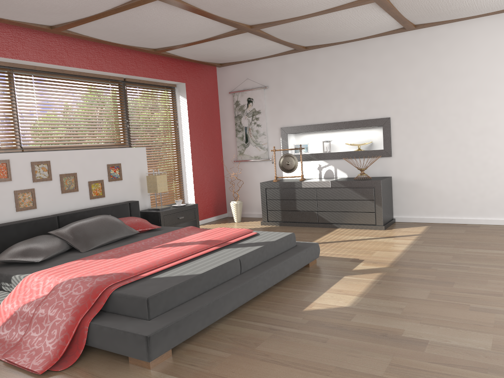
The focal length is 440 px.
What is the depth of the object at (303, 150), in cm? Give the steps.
Opposite edges: (294, 147), (308, 147)
Actual size ≈ 20.5 cm
Size in pixels = 308 − 294 = 14 px
Depth = focal length × actual size ÷ size in pixels = 440 × 20.5 ÷ 14 = 644.3 cm
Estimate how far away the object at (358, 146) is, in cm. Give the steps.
Opposite edges: (345, 144), (372, 142)
Actual size ≈ 37.3 cm
Size in pixels = √((372 − 345)² + (144 − 142)²) = 27 px
Depth = focal length × actual size ÷ size in pixels = 440 × 37.3 ÷ 27 = 607.9 cm
